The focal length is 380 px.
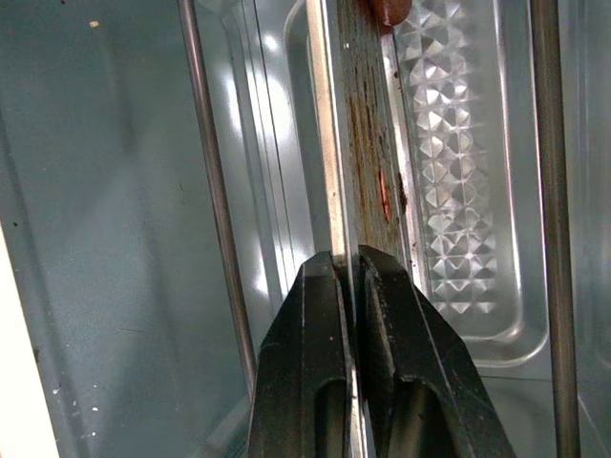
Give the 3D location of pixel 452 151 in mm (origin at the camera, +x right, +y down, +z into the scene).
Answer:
(105, -53, 258)

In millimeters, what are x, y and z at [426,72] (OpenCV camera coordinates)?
(75, -94, 223)

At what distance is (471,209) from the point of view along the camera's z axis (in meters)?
0.238

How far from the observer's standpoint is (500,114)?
0.219m

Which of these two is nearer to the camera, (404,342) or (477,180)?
(404,342)

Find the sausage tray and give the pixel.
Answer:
(368, 173)

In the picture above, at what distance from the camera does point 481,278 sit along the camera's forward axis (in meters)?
0.236

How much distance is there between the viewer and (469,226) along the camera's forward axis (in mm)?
234

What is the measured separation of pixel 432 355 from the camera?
2.44 inches

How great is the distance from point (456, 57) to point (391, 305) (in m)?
0.205

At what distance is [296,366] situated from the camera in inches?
2.40

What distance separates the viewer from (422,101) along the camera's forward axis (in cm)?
22.6

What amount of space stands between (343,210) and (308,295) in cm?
2.0

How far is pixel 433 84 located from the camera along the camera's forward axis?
225 millimetres

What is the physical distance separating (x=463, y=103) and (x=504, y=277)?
11.0 centimetres

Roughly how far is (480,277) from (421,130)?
0.099m

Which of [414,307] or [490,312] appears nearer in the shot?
[414,307]
